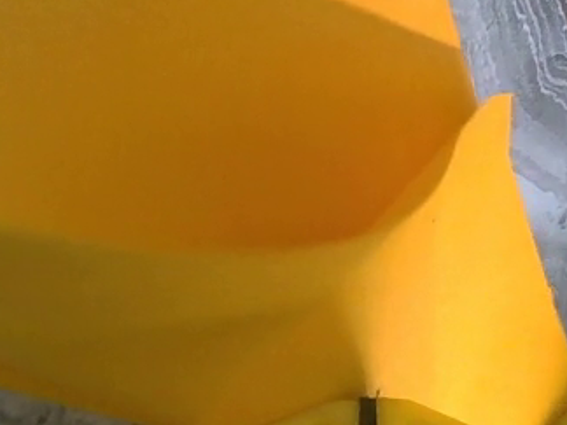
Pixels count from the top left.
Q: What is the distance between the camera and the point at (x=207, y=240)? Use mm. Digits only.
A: 72
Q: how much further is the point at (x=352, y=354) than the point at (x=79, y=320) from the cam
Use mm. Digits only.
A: 24
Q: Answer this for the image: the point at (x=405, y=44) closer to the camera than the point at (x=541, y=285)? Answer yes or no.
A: yes
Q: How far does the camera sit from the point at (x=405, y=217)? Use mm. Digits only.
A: 91
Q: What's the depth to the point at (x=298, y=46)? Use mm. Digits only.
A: 74
